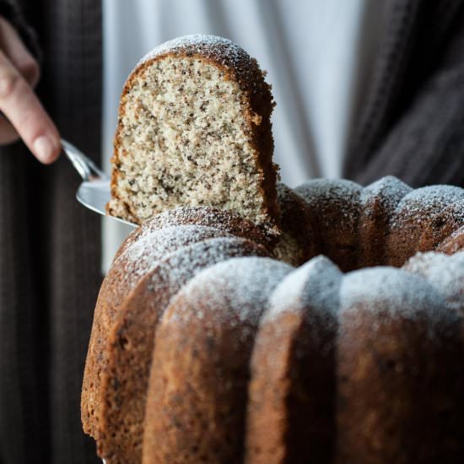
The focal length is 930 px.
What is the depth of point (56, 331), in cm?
66.9
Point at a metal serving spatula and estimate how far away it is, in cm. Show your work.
Position in the image: (90, 182)
Opposite edges: (62, 139), (132, 226)
Size in the image = √((132 - 62)² + (226 - 139)²) = 112 px
Real size ≈ 5.8 cm
Distance from the camera = focal length × real size / size in the image = 930 × 5.8 / 112 = 48.2 cm
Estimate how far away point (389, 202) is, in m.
0.417
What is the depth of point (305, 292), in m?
0.303
